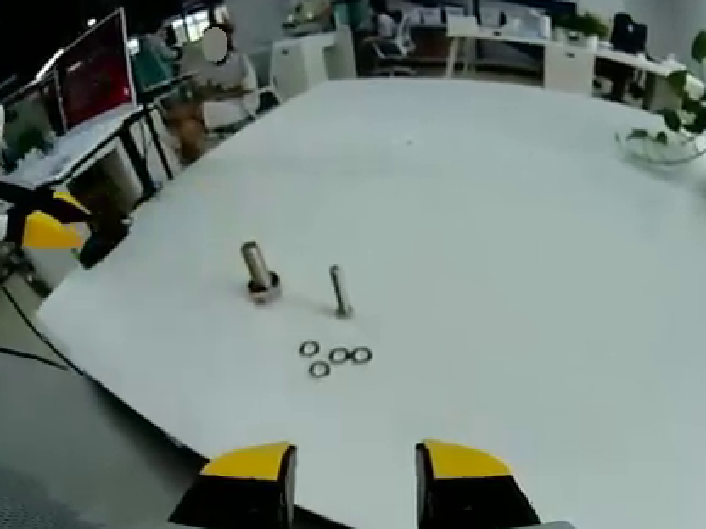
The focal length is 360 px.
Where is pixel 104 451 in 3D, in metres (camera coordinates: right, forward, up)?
(-0.251, 0.261, -0.186)

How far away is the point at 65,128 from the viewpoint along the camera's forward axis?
0.701 metres

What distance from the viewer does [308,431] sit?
261 millimetres

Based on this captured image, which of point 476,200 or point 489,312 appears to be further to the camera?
point 476,200

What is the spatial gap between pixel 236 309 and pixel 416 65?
490.9 cm

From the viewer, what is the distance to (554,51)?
2111mm

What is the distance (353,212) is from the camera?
0.486 meters

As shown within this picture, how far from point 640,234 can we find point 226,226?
0.600 meters

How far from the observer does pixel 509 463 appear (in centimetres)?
21.5

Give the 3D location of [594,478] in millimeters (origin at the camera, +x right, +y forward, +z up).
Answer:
(184, 186, -155)

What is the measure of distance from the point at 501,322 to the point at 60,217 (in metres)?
0.436

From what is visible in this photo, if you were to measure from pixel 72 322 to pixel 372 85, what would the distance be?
1.039 meters

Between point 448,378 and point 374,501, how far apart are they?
0.117m

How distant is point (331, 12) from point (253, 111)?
8.073 feet

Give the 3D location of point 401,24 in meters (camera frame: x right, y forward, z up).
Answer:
(0.667, 3.965, 3.196)

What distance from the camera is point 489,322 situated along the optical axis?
1.034 ft

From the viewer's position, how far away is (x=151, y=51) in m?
1.644

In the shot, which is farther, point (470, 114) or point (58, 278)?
point (58, 278)

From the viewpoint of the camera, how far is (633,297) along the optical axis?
0.996 feet

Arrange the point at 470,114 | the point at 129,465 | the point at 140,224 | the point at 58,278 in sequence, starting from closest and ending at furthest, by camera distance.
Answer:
1. the point at 129,465
2. the point at 140,224
3. the point at 470,114
4. the point at 58,278

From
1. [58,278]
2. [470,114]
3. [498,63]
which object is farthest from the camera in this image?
[498,63]

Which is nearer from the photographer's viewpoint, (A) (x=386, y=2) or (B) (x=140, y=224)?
(B) (x=140, y=224)

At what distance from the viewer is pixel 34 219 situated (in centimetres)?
20.3
